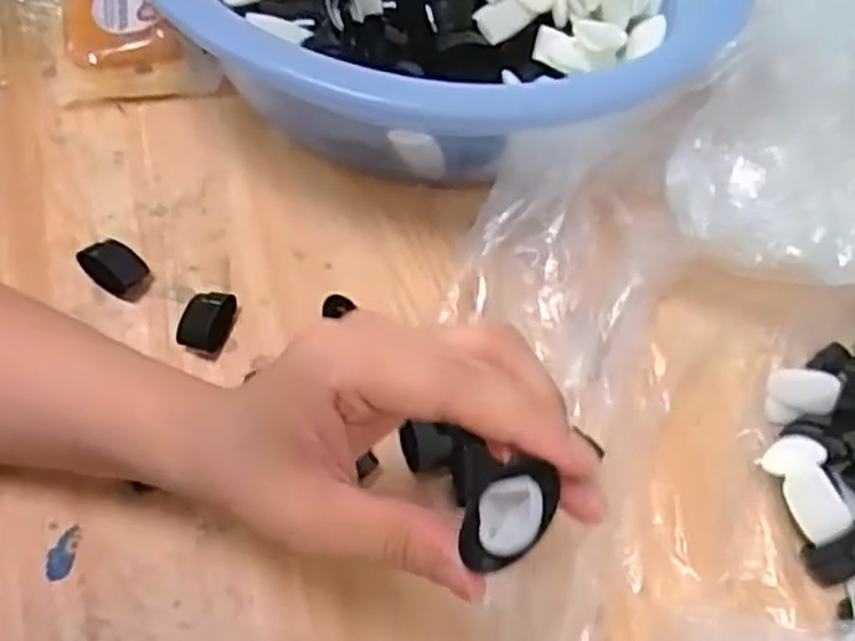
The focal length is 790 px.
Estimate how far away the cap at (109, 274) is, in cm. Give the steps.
Edge pixels: (83, 247), (142, 297)
True size ≈ 3.9 cm
Apparent size = √((142 − 83)² + (297 − 247)²) = 77 px
Distance = focal length × true size ÷ apparent size = 790 × 3.9 ÷ 77 = 40.0 cm
